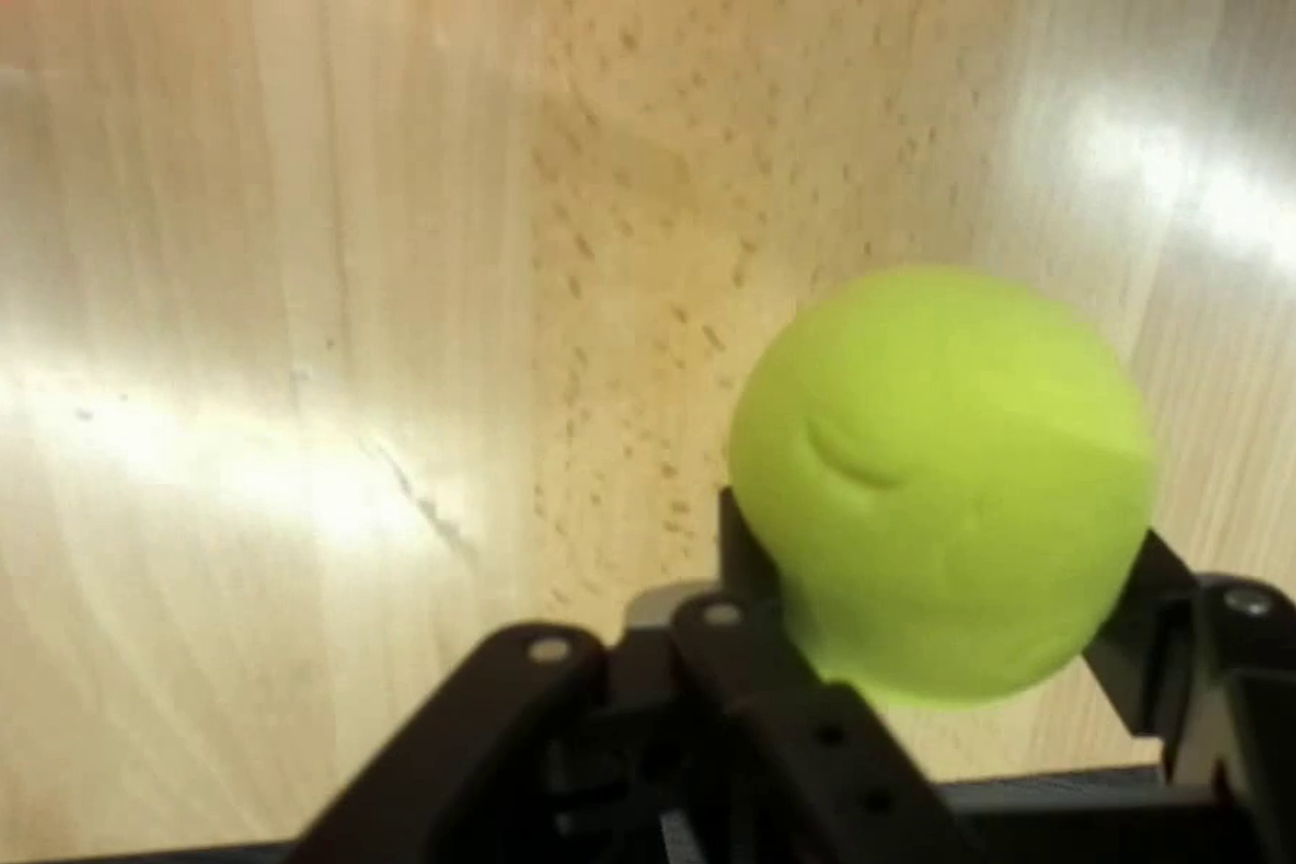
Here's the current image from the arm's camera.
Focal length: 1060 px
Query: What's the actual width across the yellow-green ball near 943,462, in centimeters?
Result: Approximately 5.0 centimeters
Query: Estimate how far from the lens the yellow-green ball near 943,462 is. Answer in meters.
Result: Approximately 0.122 meters
